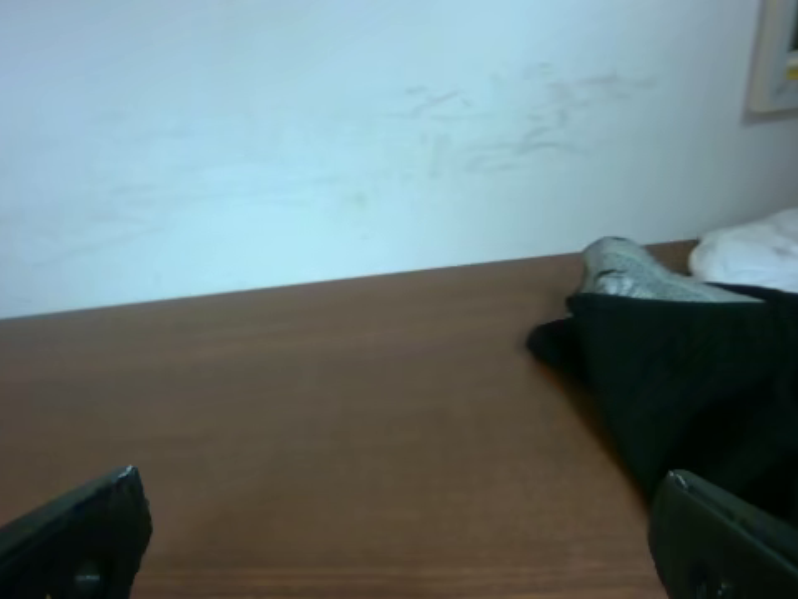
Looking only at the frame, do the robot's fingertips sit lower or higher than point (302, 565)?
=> In the frame, the robot's fingertips appear higher than point (302, 565).
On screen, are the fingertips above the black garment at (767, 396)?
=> No.
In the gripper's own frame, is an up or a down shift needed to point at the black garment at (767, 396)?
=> It's down.
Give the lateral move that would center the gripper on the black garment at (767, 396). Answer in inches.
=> 9 inches to the right, roughly.
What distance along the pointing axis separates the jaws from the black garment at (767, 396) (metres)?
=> Still 0.19 metres.
